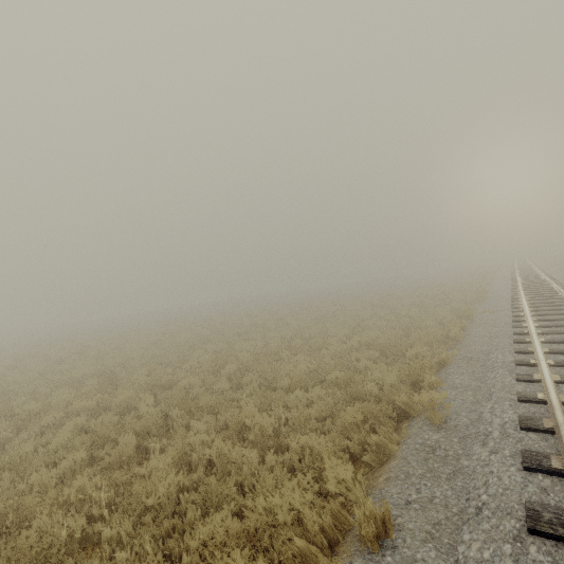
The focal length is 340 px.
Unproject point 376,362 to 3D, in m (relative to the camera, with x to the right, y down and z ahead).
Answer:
(3.05, 2.64, 11.59)

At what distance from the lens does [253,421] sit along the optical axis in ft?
22.7

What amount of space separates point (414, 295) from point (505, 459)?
24.0 m

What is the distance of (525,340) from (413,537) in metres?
8.11

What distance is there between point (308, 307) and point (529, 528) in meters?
26.4

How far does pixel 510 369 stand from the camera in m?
7.78

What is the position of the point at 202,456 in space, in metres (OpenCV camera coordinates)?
(-1.46, 3.14, 6.24)

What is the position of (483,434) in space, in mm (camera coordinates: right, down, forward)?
(2976, 2266, 5428)

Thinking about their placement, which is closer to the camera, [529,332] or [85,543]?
[85,543]

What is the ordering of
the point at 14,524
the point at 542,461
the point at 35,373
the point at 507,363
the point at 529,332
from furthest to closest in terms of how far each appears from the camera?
the point at 35,373, the point at 529,332, the point at 507,363, the point at 14,524, the point at 542,461

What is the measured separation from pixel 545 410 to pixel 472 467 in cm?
202

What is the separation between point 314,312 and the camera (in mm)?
24749

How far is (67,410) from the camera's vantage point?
964 centimetres

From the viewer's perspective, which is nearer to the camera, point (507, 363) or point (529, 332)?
point (507, 363)

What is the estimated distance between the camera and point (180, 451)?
23.0 ft

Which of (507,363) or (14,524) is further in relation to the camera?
(507,363)

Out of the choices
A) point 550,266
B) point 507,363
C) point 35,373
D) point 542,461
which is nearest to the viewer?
point 542,461

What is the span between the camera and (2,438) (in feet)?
27.4

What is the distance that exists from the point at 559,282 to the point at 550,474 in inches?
907

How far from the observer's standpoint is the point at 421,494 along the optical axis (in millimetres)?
4318

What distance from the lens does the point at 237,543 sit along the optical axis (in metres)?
4.34
